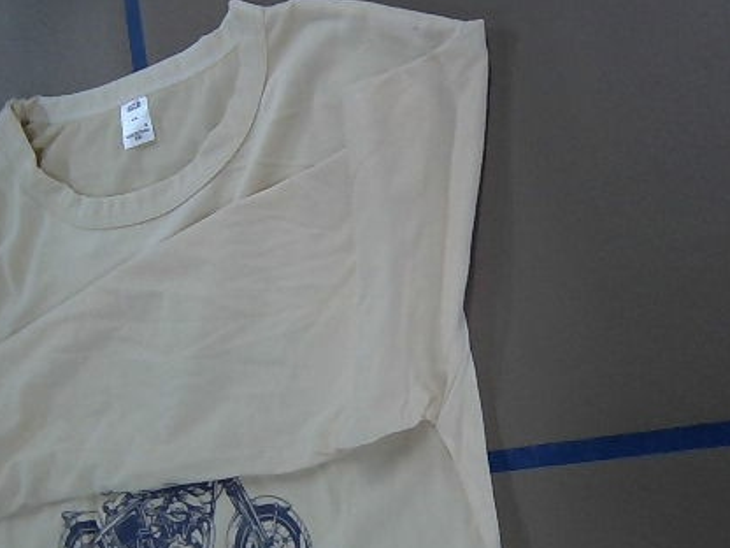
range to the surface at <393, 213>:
363 mm.
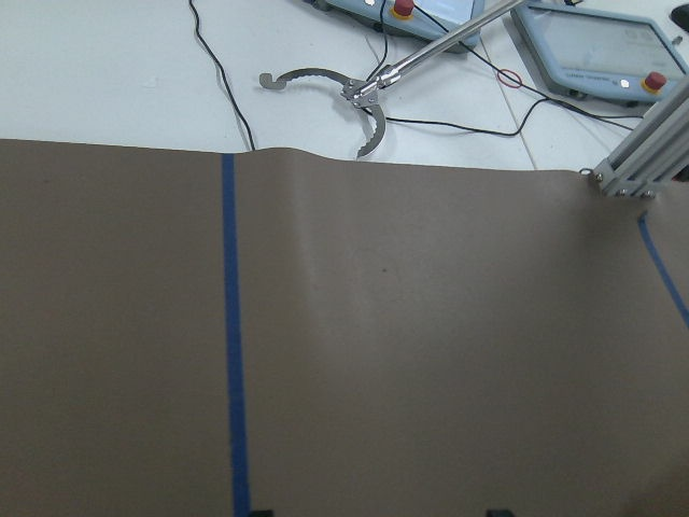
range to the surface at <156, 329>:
332 mm.
